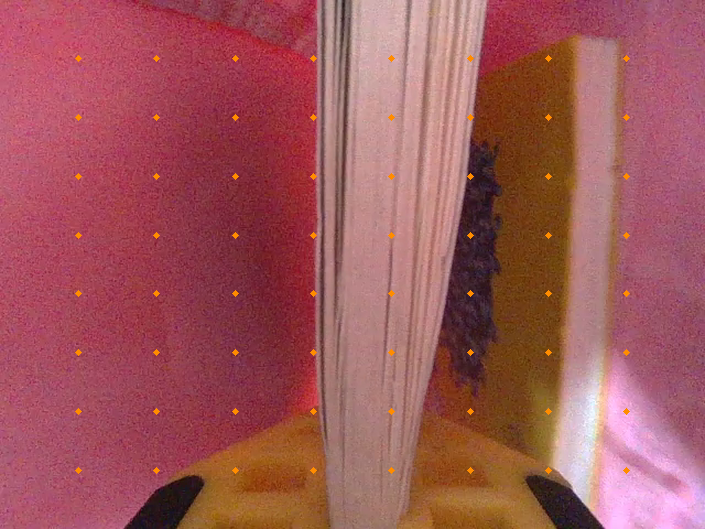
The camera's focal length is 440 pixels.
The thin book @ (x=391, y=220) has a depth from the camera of 0.05 m.
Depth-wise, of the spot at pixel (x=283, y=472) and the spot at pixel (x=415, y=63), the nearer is the spot at pixel (x=415, y=63).
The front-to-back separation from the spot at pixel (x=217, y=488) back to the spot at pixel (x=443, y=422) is 0.02 m.
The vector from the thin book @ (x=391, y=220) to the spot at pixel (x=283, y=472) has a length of 0.05 m.
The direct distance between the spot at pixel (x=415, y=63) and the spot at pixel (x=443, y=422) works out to 0.06 m.
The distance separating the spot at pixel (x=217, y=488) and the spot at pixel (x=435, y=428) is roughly 0.04 m.
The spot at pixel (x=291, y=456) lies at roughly 0.07 m from the camera.
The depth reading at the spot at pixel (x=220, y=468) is 0.06 m.
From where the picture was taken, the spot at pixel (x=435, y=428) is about 0.08 m away.
